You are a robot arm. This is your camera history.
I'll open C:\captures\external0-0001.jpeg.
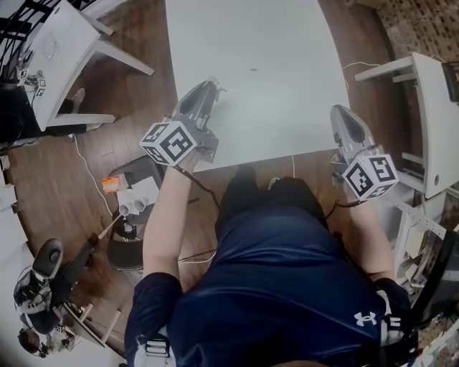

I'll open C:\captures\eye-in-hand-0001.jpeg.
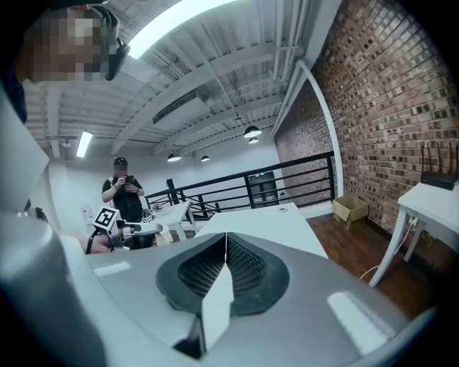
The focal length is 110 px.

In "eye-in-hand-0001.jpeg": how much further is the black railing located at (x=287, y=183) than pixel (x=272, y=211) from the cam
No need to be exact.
4.2 metres
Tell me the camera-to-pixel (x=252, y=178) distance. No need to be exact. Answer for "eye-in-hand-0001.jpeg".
6.0 metres
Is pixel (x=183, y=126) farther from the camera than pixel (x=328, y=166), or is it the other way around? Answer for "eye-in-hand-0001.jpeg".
Pixel (x=183, y=126)
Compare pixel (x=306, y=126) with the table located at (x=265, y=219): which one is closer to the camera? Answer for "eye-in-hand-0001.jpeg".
The table located at (x=265, y=219)
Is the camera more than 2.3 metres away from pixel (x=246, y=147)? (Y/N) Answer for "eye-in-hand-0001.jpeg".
Y
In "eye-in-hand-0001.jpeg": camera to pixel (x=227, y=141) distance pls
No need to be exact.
5.4 metres
